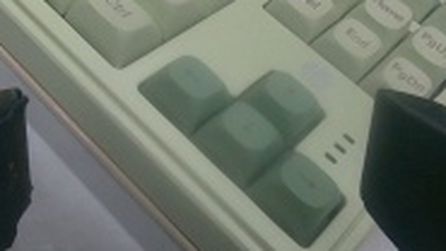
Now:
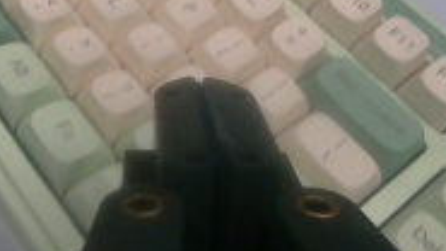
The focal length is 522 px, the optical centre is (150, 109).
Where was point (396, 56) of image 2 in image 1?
out of view
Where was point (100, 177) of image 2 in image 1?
out of view
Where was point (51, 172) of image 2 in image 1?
out of view
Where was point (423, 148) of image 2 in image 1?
out of view
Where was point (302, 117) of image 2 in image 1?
out of view
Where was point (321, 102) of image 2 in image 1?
out of view
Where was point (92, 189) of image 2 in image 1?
out of view
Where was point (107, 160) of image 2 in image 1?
out of view
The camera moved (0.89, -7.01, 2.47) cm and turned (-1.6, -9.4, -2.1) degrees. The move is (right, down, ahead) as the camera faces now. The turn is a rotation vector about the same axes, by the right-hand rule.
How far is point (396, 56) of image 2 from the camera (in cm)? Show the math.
Same point in image 1: out of view, so can't triangulate
Depth ≈ 15.7 cm
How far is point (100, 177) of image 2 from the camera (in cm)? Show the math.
Same point in image 1: out of view, so can't triangulate
Depth ≈ 12.7 cm
